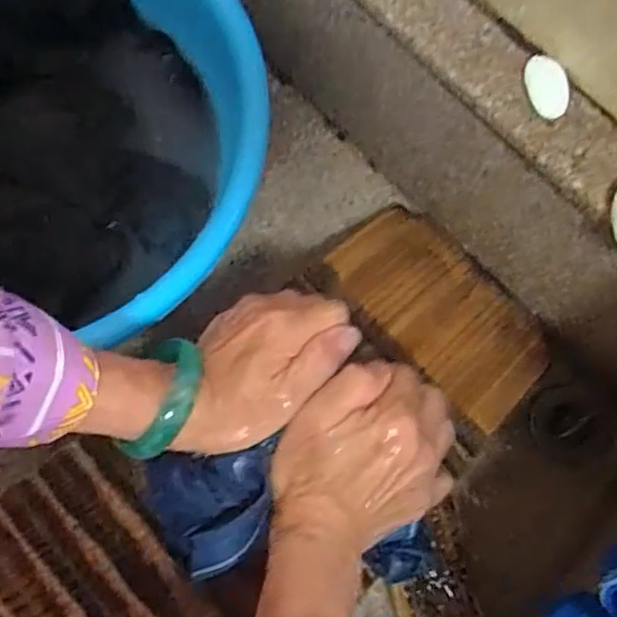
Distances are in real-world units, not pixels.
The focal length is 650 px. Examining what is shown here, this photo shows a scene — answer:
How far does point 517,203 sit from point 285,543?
0.860ft

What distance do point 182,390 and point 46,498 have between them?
0.100 meters

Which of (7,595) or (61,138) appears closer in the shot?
(7,595)

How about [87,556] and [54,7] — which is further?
[54,7]

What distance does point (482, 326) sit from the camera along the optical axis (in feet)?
1.597

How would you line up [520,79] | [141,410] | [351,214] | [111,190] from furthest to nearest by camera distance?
[351,214] > [111,190] > [520,79] > [141,410]

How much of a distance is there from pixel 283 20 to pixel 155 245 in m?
0.196

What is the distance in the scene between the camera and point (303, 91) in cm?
55.4

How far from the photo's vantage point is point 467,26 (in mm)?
386

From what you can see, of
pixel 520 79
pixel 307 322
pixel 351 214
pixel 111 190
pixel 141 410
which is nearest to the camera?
pixel 141 410

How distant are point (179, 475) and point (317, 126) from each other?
1.115 ft

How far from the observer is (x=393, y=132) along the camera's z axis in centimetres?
49.7

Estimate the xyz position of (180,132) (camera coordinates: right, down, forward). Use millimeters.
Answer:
(-96, -132, 490)

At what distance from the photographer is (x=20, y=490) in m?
0.341

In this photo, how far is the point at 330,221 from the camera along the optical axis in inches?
21.15

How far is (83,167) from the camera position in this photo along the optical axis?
0.481 metres

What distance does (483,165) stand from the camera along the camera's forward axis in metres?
0.427

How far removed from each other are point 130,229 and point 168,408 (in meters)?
0.190

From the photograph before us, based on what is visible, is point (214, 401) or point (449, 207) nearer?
point (214, 401)

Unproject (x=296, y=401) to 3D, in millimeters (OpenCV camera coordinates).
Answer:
(-6, 46, 328)

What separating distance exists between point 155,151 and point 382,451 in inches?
11.47

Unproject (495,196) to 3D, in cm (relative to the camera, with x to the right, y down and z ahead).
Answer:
(12.6, -7.6, 44.3)

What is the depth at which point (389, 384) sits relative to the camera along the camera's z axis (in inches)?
13.48
